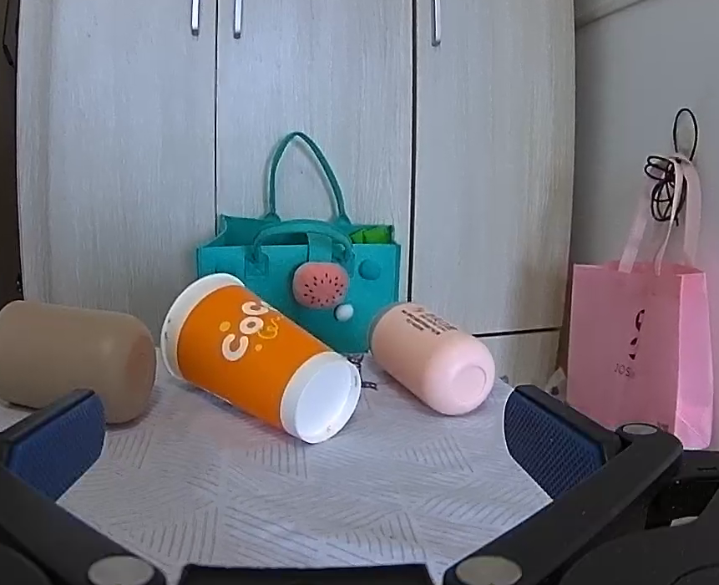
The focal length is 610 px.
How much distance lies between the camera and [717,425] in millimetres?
781

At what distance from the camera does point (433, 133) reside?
1.105 metres

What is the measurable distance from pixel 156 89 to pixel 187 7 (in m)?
0.153

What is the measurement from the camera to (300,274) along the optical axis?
870 mm

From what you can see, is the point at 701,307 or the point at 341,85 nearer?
the point at 701,307

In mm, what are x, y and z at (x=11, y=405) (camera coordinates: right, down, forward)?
(-246, 85, 389)

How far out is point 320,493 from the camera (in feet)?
1.096

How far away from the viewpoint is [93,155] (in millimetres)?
965

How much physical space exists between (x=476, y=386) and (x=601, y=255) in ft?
2.696

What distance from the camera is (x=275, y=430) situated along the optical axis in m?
0.405

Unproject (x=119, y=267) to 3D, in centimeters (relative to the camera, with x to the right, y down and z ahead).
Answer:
(-41.3, -4.1, 101.8)

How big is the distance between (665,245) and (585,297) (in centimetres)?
18.9

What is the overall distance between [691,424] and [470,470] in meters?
0.582

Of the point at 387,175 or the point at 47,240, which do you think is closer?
the point at 47,240

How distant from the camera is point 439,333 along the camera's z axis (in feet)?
1.472

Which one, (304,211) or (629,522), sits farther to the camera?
(304,211)

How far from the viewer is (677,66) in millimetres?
868
